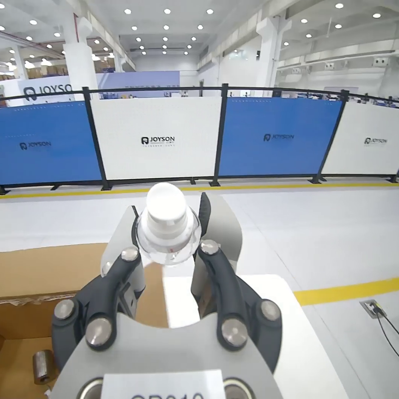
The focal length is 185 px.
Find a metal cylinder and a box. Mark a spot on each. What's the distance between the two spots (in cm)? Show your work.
Metal cylinder: pixel (41, 366), depth ≈ 33.3 cm
Box: pixel (13, 272), depth ≈ 36.1 cm
Difference across the image ≈ 18.8 cm
Depth difference = 36.1 - 33.3 = 2.8 cm
Straight-line distance = √(difference across the image² + depth difference²) = √(18.8² + 2.8²) = 19.0 cm
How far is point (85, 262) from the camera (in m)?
0.38
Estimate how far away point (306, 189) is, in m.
2.37
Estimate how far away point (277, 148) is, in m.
2.36
